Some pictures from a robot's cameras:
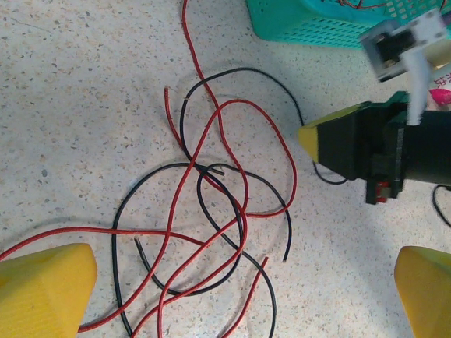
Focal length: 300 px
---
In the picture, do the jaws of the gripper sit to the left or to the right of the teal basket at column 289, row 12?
Left.

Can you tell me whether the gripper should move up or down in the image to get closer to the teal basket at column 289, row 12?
Up.

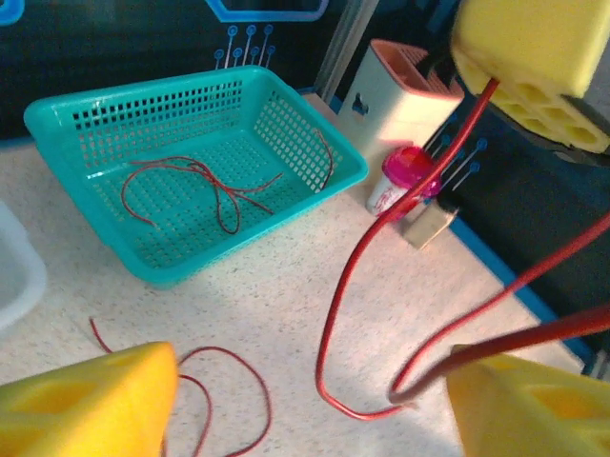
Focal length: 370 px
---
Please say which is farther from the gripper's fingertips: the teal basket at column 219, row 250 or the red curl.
The red curl.

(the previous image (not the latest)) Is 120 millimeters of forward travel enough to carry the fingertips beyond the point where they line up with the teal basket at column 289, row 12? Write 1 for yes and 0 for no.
0

